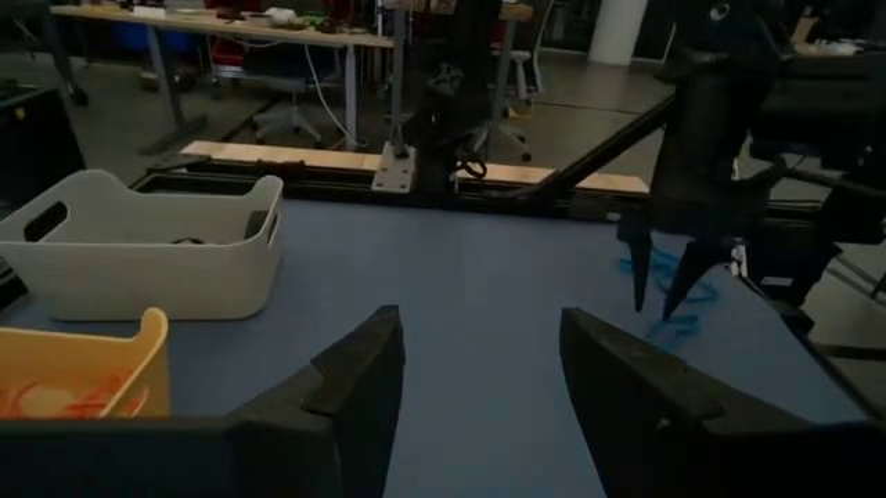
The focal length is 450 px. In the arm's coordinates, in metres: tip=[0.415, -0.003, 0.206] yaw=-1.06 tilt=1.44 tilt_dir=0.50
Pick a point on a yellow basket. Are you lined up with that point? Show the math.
Yellow basket: at (62, 360)
Where the gripper would land if it went straight down: below the image
Offset right in the image ~ -0.255 m
Offset up in the image ~ 0.143 m
Image right, in the arm's axes = (cos(yaw), sin(yaw)) = (cos(-1.06), sin(-1.06)) = (0.489, -0.872)
Image up, in the arm's axes = (-sin(yaw), cos(yaw)) = (0.872, 0.489)
Move = offset right * image right + offset up * image up = -0.255 * (0.489, -0.872) + 0.143 * (0.872, 0.489) = (0.000, 0.292) m
Goal = tip + move = (0.415, -0.003) + (0.000, 0.292) = (0.415, 0.289) m
Distance to move = sqrt(0.000**2 + 0.292**2) = 0.292 m
Lined up (within 0.02 m)? 0.292 >= 0.02, so no
